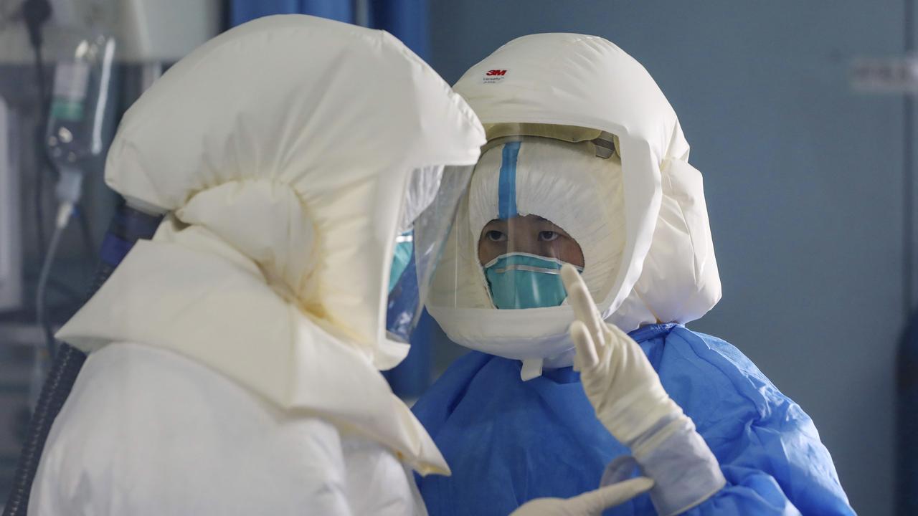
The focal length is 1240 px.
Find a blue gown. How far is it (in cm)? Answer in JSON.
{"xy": [579, 449], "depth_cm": 151.6}
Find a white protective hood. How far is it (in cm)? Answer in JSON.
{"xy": [279, 213], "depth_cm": 121.0}
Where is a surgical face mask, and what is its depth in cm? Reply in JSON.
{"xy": [525, 281], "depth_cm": 154.7}
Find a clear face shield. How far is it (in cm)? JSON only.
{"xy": [527, 219], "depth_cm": 156.1}
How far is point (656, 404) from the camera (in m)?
1.358
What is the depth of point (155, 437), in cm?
113.6
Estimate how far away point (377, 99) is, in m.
1.260
